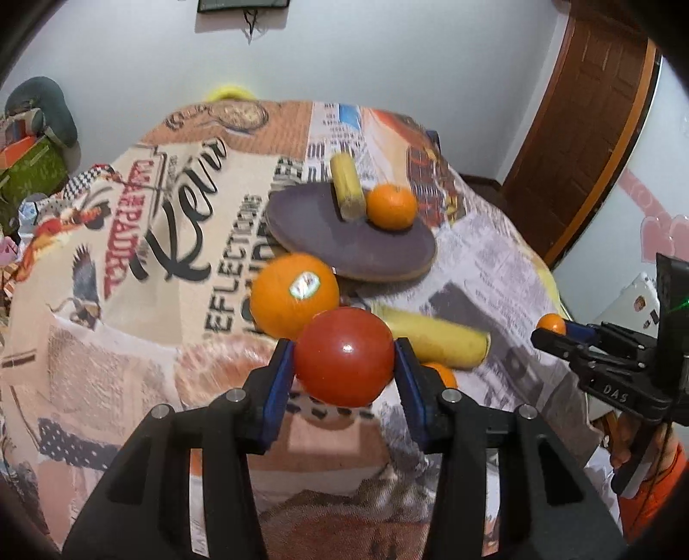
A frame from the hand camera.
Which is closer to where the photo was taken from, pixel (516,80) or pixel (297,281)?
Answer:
pixel (297,281)
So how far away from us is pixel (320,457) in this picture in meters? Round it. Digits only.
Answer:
0.14
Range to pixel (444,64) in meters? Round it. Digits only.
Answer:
1.08
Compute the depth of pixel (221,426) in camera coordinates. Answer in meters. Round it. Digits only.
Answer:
0.06
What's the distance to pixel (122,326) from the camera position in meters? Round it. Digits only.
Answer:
0.16
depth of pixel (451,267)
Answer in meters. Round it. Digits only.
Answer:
0.30
